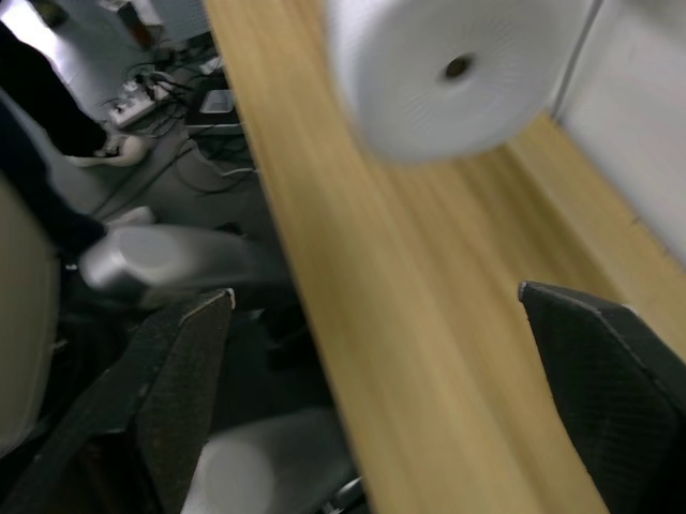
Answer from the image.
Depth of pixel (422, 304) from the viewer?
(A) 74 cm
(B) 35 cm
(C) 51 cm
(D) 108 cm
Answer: (B) 35 cm
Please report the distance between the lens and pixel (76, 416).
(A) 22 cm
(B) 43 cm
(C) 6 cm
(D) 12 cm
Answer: (C) 6 cm
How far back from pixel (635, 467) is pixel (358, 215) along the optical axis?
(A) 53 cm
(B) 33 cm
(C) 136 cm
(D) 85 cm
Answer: (B) 33 cm
